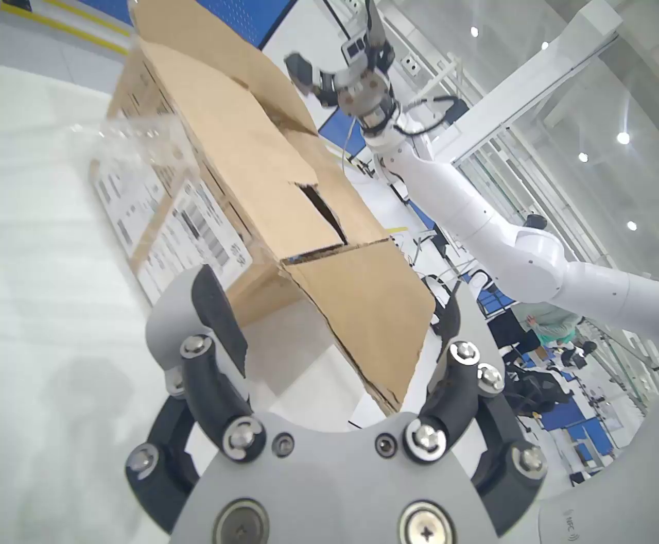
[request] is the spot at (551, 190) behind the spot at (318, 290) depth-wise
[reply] Yes
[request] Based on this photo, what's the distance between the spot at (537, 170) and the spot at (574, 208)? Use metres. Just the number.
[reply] 1.54
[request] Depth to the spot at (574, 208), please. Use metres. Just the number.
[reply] 6.80
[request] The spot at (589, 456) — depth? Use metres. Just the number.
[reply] 4.59
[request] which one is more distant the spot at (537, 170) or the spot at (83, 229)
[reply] spot at (537, 170)
